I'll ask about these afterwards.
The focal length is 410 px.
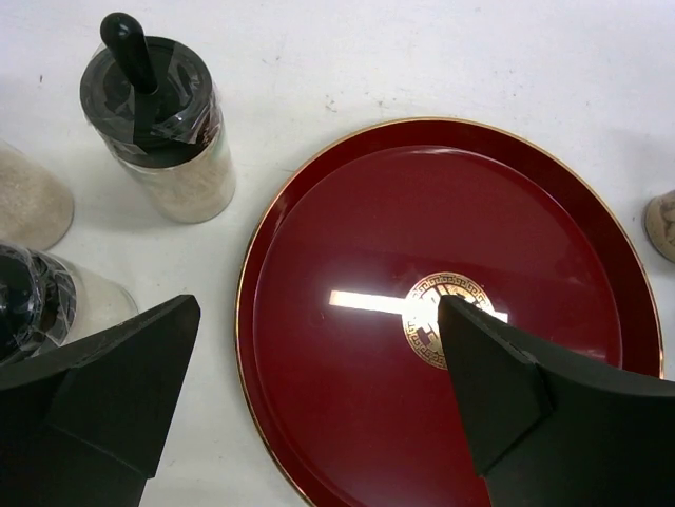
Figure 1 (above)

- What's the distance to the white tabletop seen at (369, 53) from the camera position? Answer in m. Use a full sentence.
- Judging by eye, the white tabletop seen at (369, 53) is 0.35 m from the camera.
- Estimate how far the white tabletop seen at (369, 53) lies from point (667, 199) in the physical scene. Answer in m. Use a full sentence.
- In the real scene, point (667, 199) and the white tabletop seen at (369, 53) are separated by 0.27 m, point to point.
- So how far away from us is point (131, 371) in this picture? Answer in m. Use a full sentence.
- Point (131, 371) is at a depth of 0.10 m.
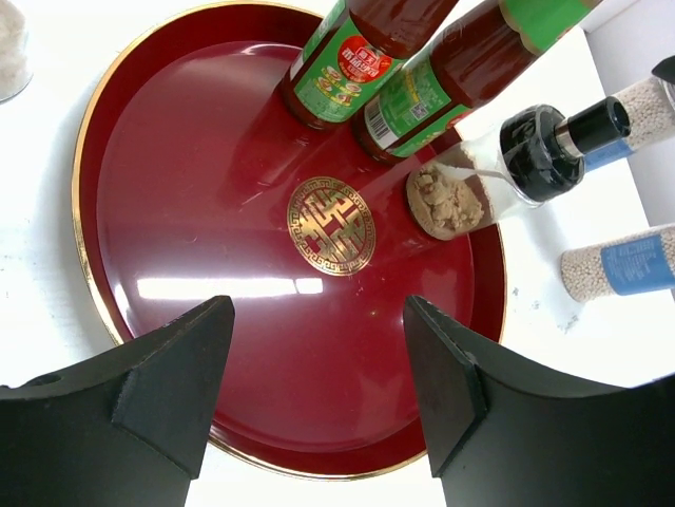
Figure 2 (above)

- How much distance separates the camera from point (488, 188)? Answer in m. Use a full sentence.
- Seen from the camera, point (488, 188) lies at a depth of 0.27 m.
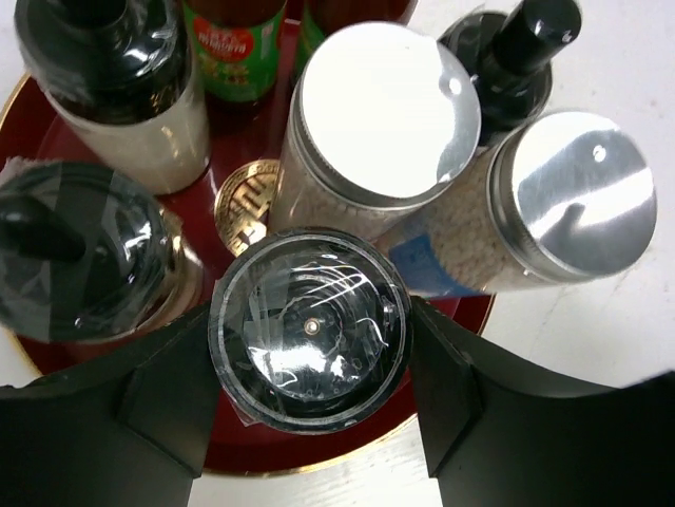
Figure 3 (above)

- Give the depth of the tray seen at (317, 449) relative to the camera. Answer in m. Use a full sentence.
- The camera sees the tray seen at (317, 449) at a depth of 0.23 m.
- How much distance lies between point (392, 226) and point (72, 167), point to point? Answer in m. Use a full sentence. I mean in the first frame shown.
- The distance of point (392, 226) from point (72, 167) is about 0.24 m.
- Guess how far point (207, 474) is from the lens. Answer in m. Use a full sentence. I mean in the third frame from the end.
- The distance between the lens and point (207, 474) is 0.26 m.
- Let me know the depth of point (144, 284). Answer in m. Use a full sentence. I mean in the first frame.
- From where the picture was taken, point (144, 284) is about 0.28 m away.
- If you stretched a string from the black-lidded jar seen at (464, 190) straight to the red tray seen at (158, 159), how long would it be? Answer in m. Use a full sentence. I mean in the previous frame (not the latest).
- Going straight from the black-lidded jar seen at (464, 190) to the red tray seen at (158, 159) covers 0.20 m.
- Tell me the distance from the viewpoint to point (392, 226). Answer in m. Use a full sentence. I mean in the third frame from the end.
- The picture puts point (392, 226) at a depth of 0.31 m.
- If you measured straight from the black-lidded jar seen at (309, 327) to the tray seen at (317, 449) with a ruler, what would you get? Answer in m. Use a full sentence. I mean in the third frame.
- Between the black-lidded jar seen at (309, 327) and the tray seen at (317, 449), the distance is 0.14 m.
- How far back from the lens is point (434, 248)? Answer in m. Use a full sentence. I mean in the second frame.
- Point (434, 248) has a depth from the camera of 0.33 m.
